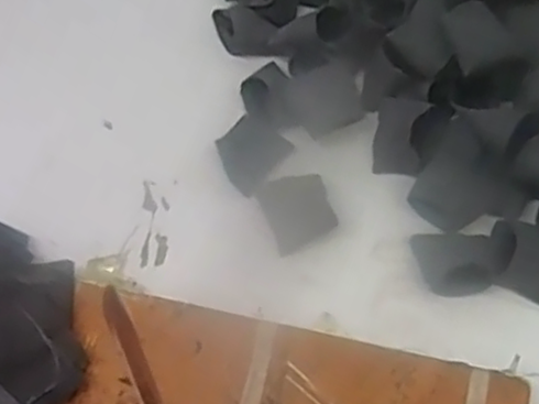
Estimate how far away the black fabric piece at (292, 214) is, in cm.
41.9
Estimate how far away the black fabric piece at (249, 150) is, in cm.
43.3
